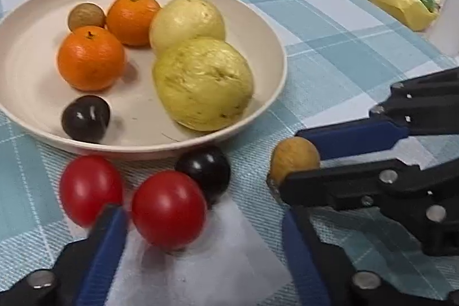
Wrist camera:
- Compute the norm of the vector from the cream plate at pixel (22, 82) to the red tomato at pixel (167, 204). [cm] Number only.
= 13.3
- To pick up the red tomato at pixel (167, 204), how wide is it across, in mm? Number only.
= 30
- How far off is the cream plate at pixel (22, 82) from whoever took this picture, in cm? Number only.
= 19.8
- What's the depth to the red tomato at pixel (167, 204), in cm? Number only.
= 13.0
